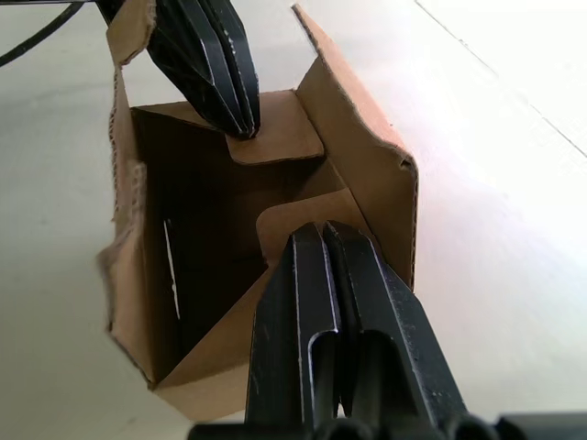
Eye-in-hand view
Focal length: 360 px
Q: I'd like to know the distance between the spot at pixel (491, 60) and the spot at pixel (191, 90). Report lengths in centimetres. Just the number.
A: 23.5
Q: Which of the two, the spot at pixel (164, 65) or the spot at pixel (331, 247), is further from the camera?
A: spot at pixel (164, 65)
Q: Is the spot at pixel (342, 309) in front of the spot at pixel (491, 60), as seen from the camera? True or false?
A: true
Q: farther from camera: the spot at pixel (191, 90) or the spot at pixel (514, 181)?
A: spot at pixel (514, 181)
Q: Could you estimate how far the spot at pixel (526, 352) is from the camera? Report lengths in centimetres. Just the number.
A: 13.6
